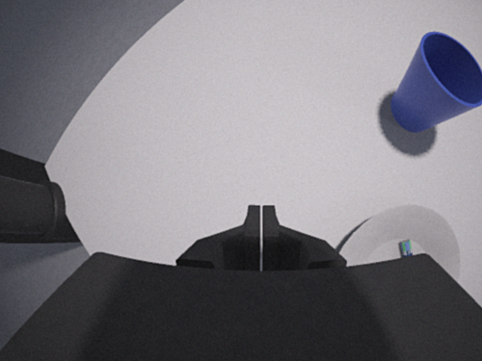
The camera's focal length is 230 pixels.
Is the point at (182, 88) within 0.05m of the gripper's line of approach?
no
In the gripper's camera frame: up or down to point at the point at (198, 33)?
up
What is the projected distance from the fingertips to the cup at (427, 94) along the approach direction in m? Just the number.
0.05
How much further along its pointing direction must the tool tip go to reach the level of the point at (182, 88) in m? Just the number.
0.16
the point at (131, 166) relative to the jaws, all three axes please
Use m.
left 0.15 / up 0.00 / forward 0.13
